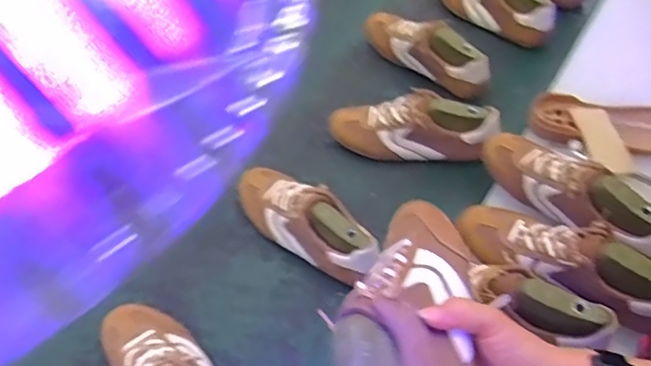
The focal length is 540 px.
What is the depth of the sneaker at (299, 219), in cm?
79.3
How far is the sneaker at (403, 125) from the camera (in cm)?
88.9
